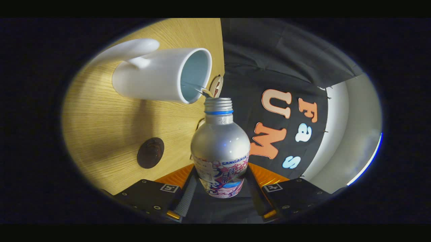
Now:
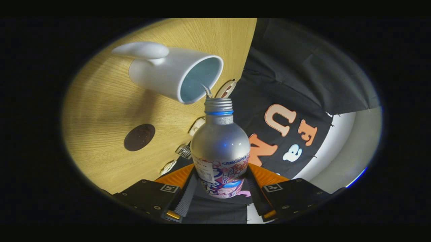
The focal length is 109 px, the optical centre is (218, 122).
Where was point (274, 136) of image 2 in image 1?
[278, 120]
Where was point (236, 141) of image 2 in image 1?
moved
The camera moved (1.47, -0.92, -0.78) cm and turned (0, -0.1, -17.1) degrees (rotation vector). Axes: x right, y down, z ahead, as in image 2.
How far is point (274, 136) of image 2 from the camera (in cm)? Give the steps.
Same point in image 1: (278, 120)
Lens distortion: too large to triangulate
Estimated depth ≈ 78.2 cm
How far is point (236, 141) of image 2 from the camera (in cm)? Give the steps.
Same point in image 1: it moved, so can't triangulate
Estimated depth ≈ 10.2 cm
